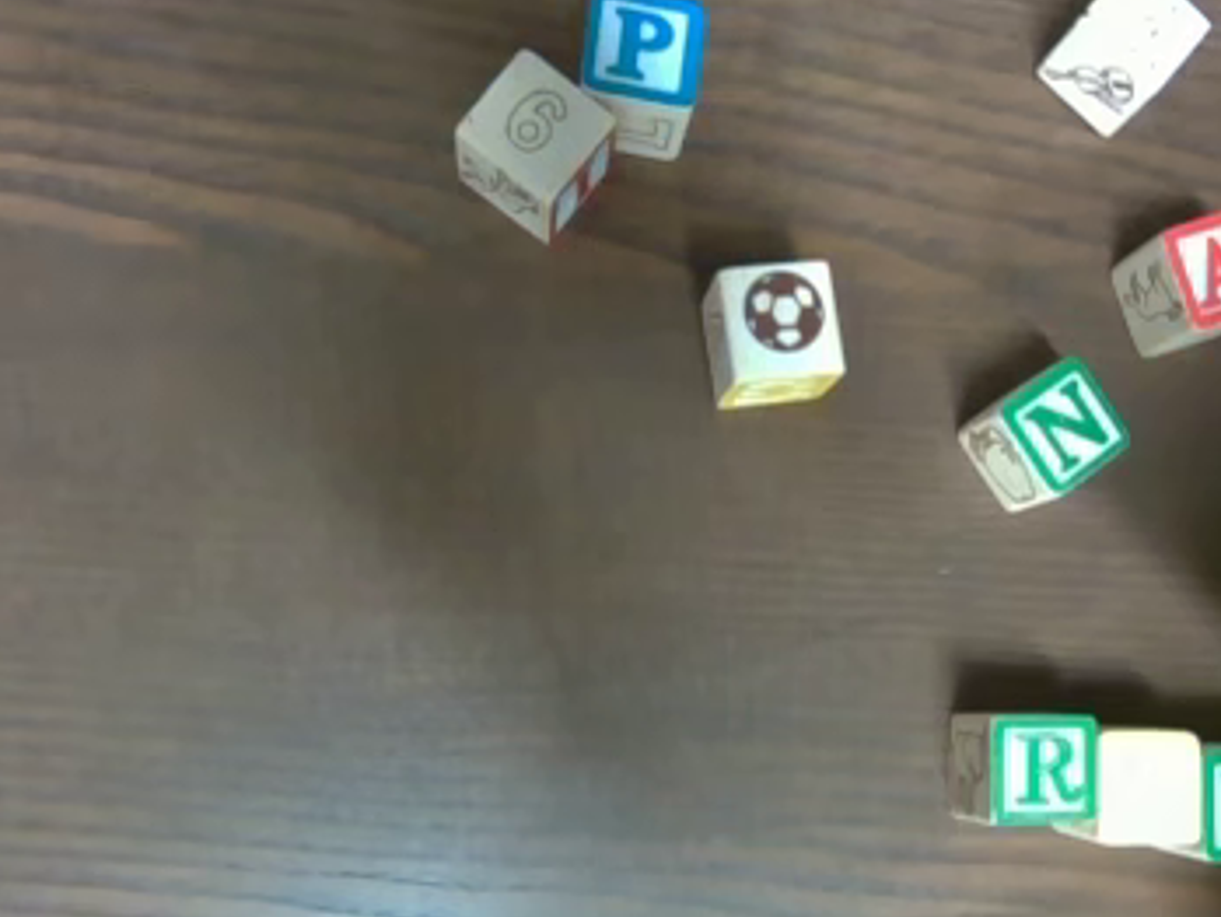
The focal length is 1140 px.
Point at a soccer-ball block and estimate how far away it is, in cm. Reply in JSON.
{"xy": [778, 330], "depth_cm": 29.4}
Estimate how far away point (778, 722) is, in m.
0.318
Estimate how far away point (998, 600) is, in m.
0.332
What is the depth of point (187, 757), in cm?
29.3
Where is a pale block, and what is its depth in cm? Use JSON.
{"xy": [1145, 792], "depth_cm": 30.0}
